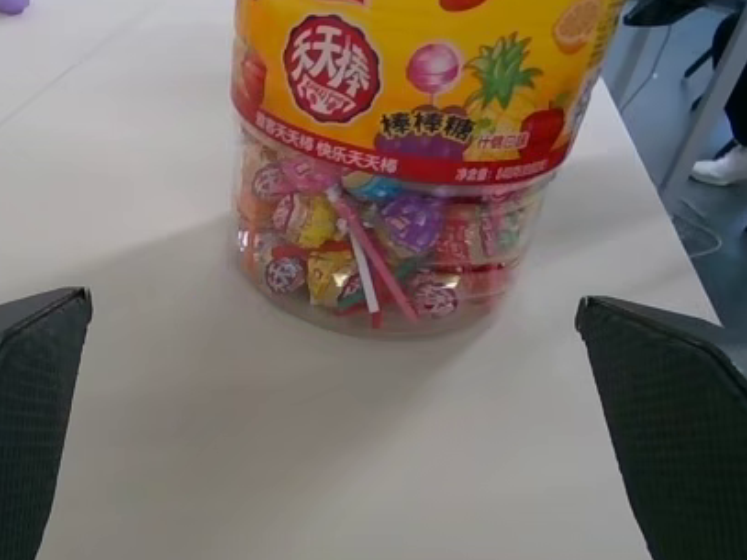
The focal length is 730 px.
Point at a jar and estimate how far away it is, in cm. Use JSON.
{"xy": [428, 13], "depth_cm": 19.0}
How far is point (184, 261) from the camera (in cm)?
30.1
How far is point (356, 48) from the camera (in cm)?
20.0
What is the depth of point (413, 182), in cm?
22.2
